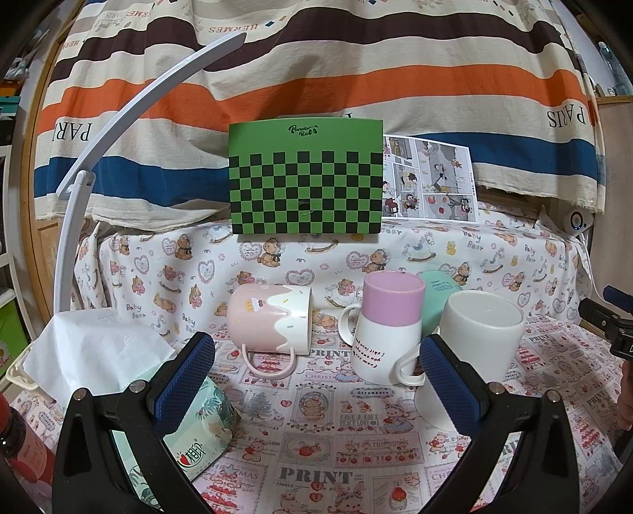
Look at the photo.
Operator: At what distance from the camera does the spot at [289, 83] appear? I need it in m.
Robot: 0.279
Operator: what is distance of the spot at [137, 294] to the camera
I need it in m.
Robot: 0.333
Operator: the depth at the spot at [194, 428]? I need it in m.
Robot: 0.131
Operator: Can you tell how far the spot at [114, 349] is from the camera? I need it in m.
Robot: 0.130
Operator: Quick one: depth of the spot at [395, 122]? I need it in m.
Robot: 0.366
Operator: Which is further off, the spot at [298, 444] or the spot at [273, 406]?
Robot: spot at [273, 406]
Operator: What's the as-the-crow-flies distance from the spot at [395, 122] to the spot at [137, 294]? I need it in m.
Robot: 0.543
Operator: Based on this photo, what's the distance between the spot at [298, 444] and the spot at [273, 406]? I need it in m.
Robot: 0.051
